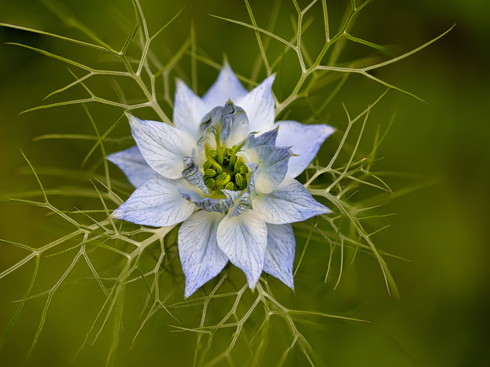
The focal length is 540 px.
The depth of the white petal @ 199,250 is 9.5 centimeters.
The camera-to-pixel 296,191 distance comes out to 9.3 centimeters.
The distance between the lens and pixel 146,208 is 9.3 centimeters.
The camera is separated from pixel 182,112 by 10.3 centimeters.
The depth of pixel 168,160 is 9.7 centimeters.
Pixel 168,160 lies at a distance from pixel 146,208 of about 1.0 centimeters.
